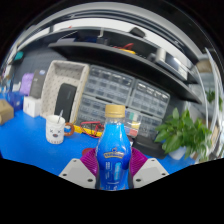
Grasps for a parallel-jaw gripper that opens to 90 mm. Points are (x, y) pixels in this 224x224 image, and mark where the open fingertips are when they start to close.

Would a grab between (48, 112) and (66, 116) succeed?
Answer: No

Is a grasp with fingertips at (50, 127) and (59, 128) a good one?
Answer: No

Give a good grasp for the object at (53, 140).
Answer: [[45, 121], [65, 124]]

